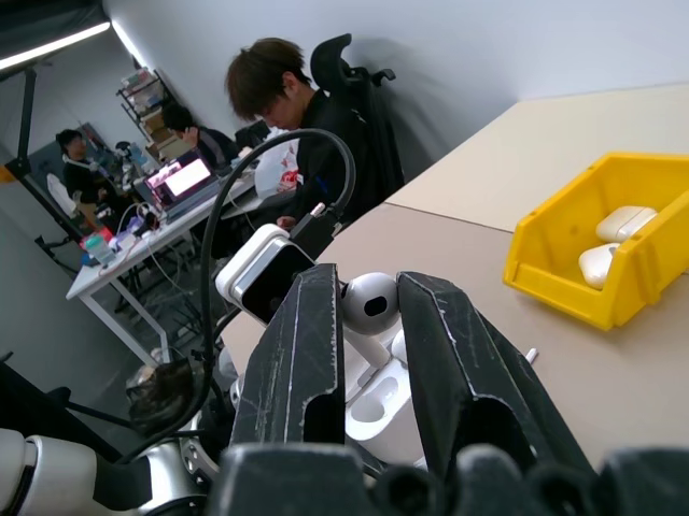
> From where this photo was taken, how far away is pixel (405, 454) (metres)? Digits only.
0.356
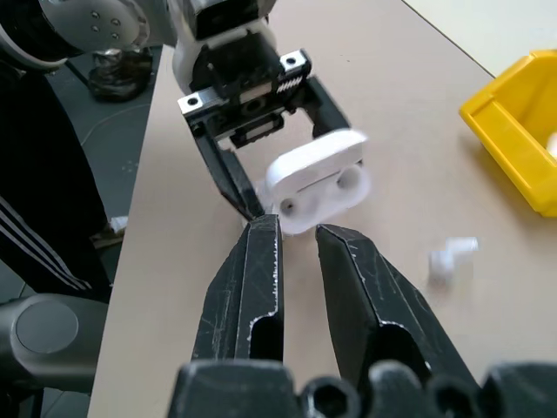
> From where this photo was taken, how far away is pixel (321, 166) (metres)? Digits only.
0.158
